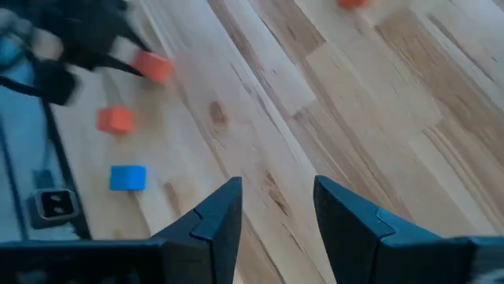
how far forward along the approach axis is the red-orange bar block at (114, 123) relative to the finger tips
[A] 18.4 inches [B] 9.1 inches
B
Compared with the jaws, is the red-orange bar block at (114, 123) on the left or the right?
[A] left [B] right
A
